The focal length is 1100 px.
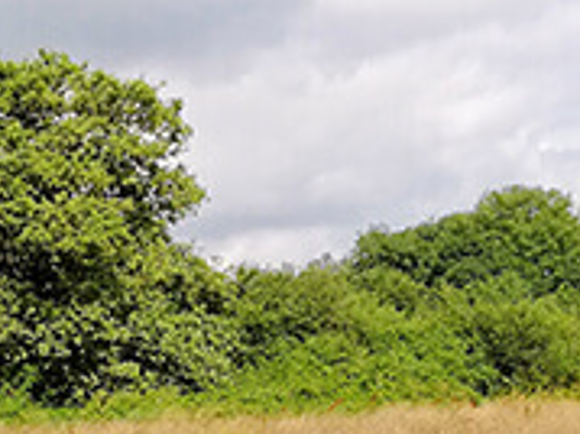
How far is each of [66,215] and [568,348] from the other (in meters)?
12.7

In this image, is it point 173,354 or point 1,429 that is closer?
point 1,429

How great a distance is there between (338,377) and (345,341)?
1316 mm

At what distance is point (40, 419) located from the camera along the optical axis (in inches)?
844

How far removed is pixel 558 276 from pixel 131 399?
47810mm

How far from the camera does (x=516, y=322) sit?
28.7 m

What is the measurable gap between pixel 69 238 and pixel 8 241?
152 centimetres

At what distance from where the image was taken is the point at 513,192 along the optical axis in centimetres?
7243

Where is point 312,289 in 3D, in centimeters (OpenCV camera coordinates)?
(55, 225, 3547)

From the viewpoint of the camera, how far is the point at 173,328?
2584 cm

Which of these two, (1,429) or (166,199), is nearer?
(1,429)

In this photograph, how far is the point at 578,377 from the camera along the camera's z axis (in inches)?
1091

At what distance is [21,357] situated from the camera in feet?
78.7

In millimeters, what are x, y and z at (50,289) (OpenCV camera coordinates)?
(-5514, 1680, 24768)

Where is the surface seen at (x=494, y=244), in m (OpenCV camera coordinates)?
(11.60, 1.48, 67.99)

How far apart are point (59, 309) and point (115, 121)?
461 centimetres

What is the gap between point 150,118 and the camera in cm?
2602

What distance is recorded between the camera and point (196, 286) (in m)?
27.5

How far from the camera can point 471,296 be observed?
5362 centimetres

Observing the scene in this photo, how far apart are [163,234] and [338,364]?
5032mm
